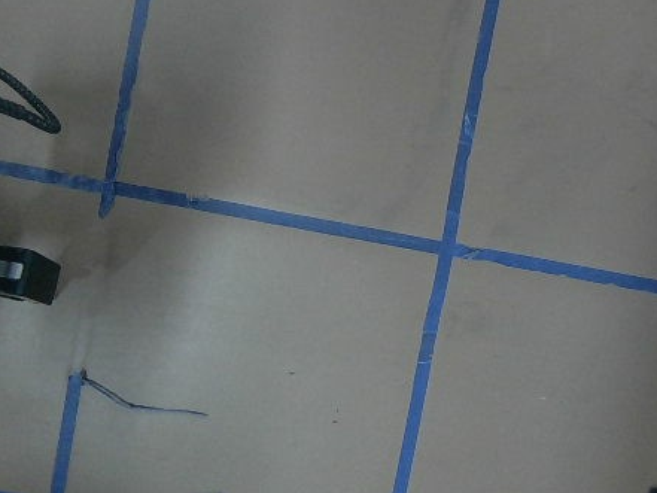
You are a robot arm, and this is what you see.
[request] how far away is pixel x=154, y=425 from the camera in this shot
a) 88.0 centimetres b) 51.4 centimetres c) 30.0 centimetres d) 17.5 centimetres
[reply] b
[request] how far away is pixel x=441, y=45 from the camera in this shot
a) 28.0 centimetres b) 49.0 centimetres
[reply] b
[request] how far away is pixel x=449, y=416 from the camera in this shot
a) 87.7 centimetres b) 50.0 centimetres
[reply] b
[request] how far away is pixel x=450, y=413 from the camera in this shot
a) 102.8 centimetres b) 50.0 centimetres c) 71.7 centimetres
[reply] b
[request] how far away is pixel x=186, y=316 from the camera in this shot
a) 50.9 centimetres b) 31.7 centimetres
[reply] a
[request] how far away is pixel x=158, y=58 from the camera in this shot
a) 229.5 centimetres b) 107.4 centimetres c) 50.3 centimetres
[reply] c
